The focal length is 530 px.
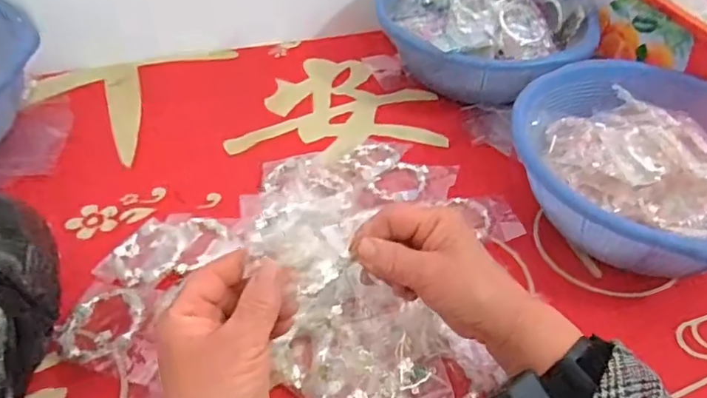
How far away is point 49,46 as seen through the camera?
76.8cm

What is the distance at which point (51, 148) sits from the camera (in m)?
0.584

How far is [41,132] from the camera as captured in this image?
0.597 metres

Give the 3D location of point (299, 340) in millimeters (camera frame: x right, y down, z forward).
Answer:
(-39, 105, 394)

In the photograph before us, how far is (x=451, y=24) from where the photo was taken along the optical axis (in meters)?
0.585

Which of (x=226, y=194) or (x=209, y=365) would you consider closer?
(x=209, y=365)

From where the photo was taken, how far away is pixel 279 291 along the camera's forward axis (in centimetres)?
32.1

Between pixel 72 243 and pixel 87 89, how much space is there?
23.1cm

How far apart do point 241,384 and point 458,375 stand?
0.542 ft

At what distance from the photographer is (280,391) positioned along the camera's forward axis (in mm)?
372

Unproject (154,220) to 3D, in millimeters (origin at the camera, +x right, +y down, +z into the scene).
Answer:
(-173, 20, 495)

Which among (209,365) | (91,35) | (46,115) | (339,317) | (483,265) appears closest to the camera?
(209,365)

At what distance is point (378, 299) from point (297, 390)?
0.299 ft

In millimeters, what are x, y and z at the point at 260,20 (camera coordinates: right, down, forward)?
(-143, -281, 886)

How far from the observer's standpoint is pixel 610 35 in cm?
62.3

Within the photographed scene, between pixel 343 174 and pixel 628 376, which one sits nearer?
pixel 628 376

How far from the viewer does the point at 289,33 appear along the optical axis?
2.969ft

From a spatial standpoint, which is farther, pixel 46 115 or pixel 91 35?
pixel 91 35

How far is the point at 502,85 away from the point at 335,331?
1.134 ft

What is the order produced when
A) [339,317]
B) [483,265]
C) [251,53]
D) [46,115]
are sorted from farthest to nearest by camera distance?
[251,53]
[46,115]
[339,317]
[483,265]

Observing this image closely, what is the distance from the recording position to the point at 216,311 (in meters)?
0.315

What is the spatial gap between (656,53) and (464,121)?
0.224 metres

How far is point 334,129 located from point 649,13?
1.225 feet
